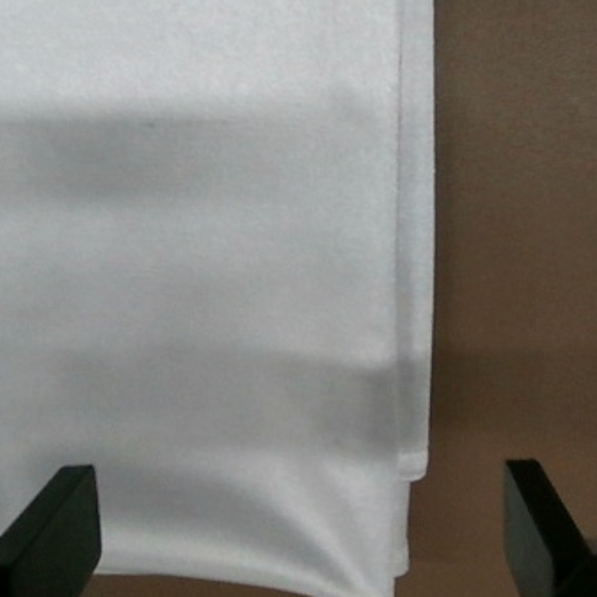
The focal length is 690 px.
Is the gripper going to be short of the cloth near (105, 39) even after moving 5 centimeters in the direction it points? yes
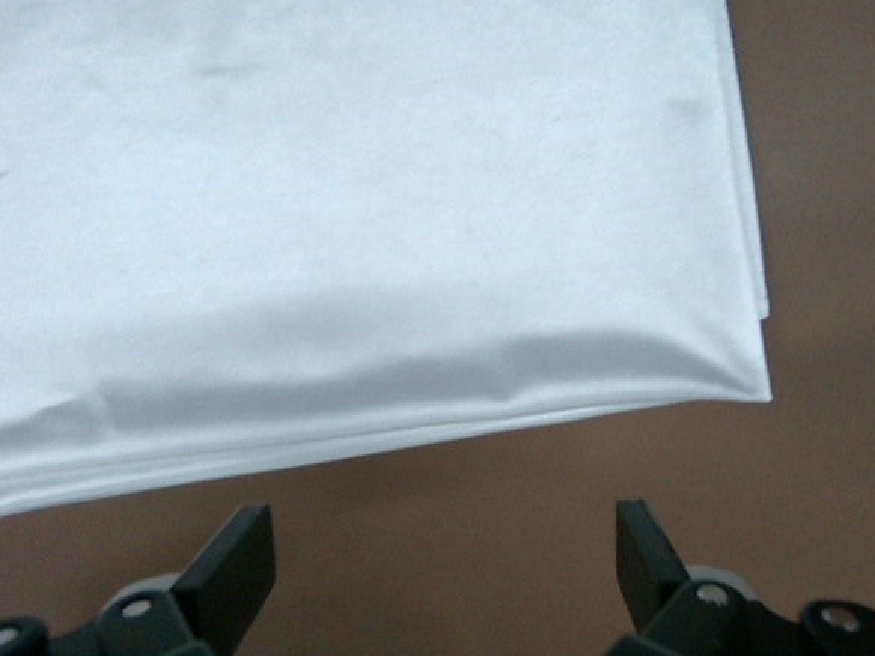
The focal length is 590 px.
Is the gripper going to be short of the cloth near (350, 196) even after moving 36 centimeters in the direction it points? no
